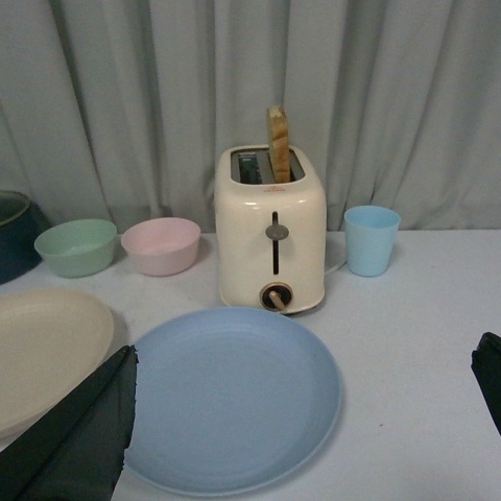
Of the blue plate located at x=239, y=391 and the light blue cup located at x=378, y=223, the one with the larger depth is the light blue cup.
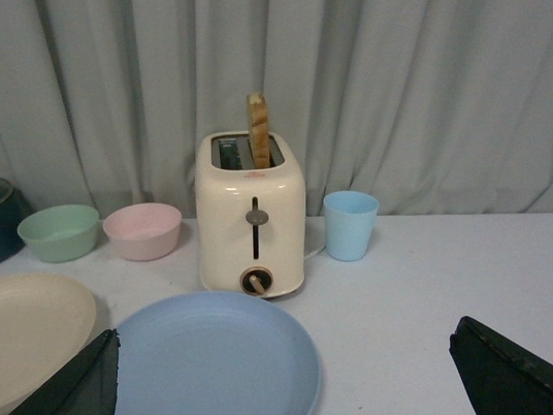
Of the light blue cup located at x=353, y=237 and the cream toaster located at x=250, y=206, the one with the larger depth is the light blue cup.
